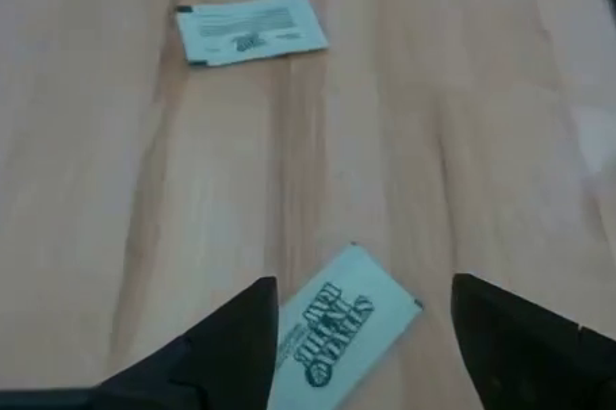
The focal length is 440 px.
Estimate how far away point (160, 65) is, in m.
0.182
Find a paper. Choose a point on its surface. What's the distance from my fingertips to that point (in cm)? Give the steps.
Where the fingertips would meet: pixel (362, 289), depth ≈ 11.0 cm
Paper: pixel (241, 31), depth ≈ 19.6 cm
Ahead = object depth − fingertip depth = 19.6 − 11.0 = 8.6 cm
Right of the fingertips ≈ -4.6 cm
Down from the fingertips ≈ -10.0 cm
Distance = √(ahead² + right² + down²) = √(8.6² + (-4.6)² + (-10.0)²) = 14.0 cm
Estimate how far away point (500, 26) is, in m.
0.222
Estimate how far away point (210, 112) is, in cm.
17.6
